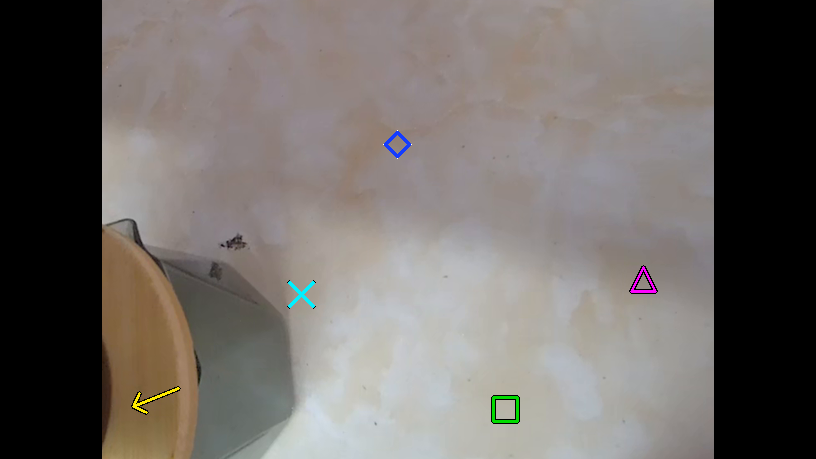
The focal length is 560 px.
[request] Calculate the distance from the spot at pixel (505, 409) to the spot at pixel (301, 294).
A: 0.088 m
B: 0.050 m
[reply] A: 0.088 m
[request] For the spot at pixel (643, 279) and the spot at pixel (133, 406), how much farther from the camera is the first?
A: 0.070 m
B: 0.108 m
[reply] B: 0.108 m
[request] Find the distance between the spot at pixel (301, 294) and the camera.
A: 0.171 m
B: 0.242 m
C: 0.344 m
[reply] B: 0.242 m
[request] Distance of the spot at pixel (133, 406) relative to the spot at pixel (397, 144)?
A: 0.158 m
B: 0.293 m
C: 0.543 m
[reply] A: 0.158 m
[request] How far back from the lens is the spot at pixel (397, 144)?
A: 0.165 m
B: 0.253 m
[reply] B: 0.253 m
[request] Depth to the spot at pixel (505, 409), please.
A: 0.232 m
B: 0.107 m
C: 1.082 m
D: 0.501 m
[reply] A: 0.232 m
